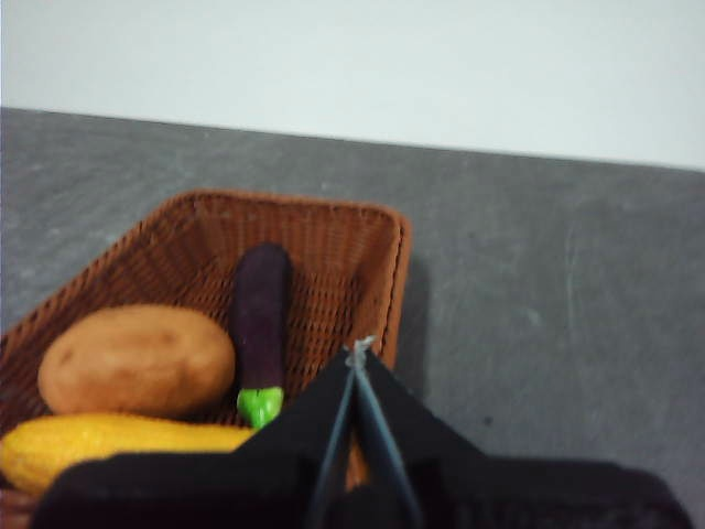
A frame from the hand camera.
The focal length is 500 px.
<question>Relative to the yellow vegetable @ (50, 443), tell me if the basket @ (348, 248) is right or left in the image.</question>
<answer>right</answer>
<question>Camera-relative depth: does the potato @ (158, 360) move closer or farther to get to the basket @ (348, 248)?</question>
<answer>farther</answer>
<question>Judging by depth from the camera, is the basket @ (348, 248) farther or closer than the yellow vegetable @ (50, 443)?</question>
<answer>farther</answer>
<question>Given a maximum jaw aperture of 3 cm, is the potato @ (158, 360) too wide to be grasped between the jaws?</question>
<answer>Yep.</answer>
